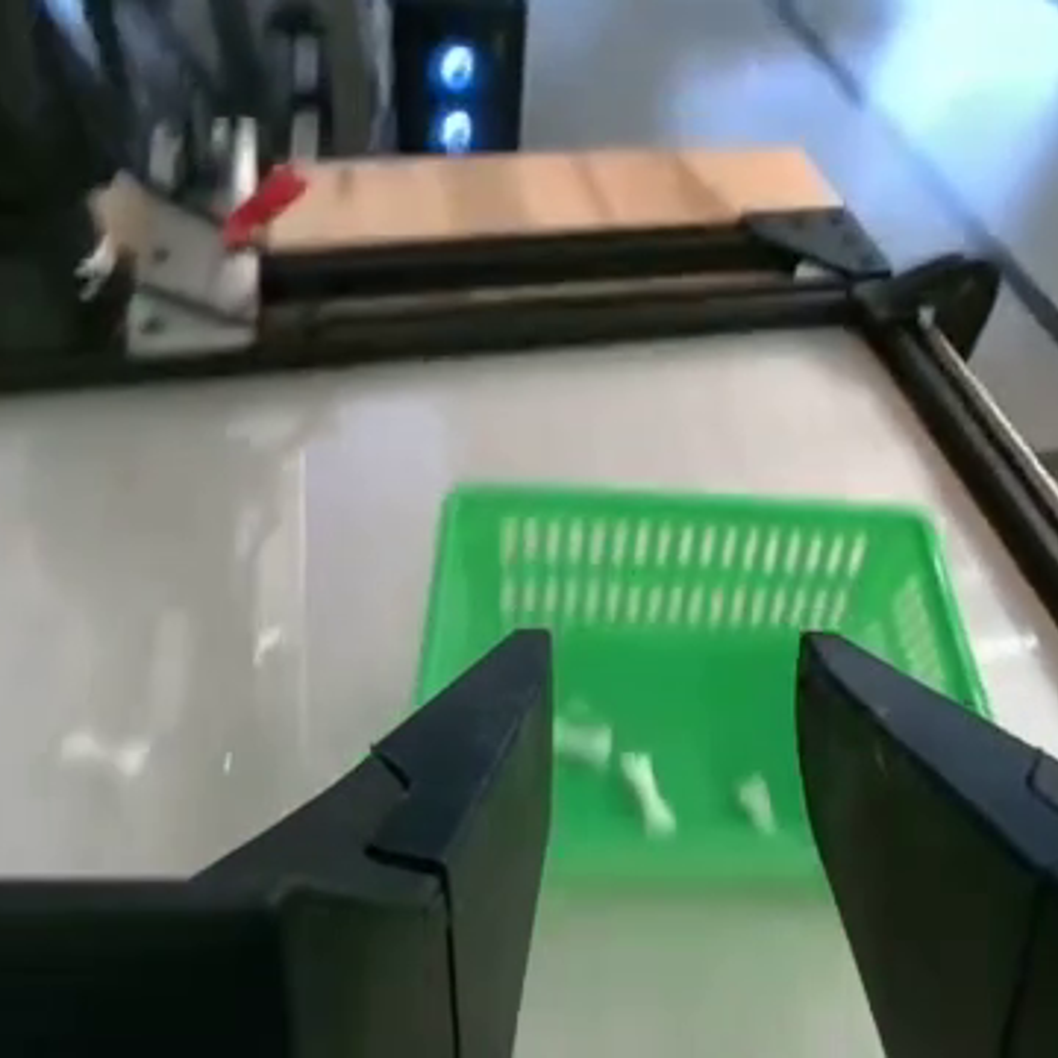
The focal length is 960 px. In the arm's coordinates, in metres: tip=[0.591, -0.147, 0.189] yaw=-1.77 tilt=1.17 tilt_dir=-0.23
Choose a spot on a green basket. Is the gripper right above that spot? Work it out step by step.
Green basket: at (683, 636)
Spot straight below the gripper: below the image
Offset right in the image ≈ 0.029 m
Offset up in the image ≈ 0.140 m
Image right, in the arm's axes = (cos(yaw), sin(yaw)) = (cos(-1.77), sin(-1.77)) = (-0.198, -0.980)
Image up, in the arm's axes = (-sin(yaw), cos(yaw)) = (0.980, -0.198)
Move = offset right · image right + offset up · image up = 0.029 · (-0.198, -0.980) + 0.140 · (0.980, -0.198) = (0.131, -0.056) m
New position = tip + move = (0.591, -0.147) + (0.131, -0.056) = (0.722, -0.203) m
Length of the move = √(0.131² + (-0.056)²) = 0.142 m
Lined up (within 0.02 m)? 0.142 ≥ 0.02, so no
